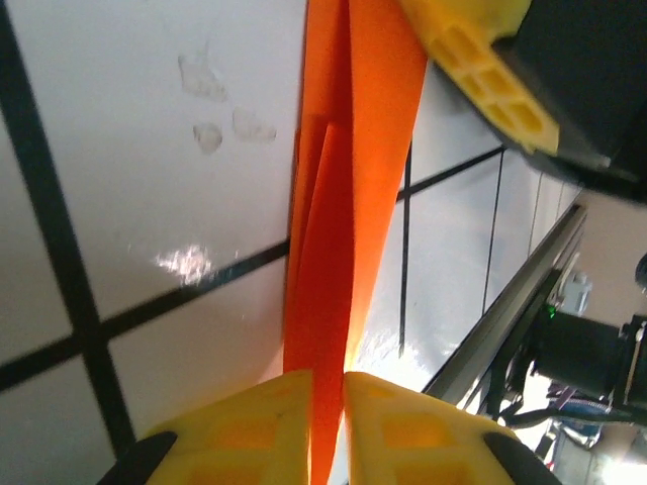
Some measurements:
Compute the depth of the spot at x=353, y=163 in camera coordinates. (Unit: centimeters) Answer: 9.8 centimeters or so.
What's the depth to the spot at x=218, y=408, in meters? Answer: Roughly 0.072 meters.
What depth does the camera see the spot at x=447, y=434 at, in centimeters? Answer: Somewhere near 6.8 centimeters.
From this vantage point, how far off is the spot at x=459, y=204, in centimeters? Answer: Close to 17.1 centimeters.
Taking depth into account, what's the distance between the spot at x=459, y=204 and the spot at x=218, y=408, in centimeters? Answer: I'd say 13.4 centimeters.
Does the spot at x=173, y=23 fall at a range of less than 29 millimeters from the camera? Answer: no
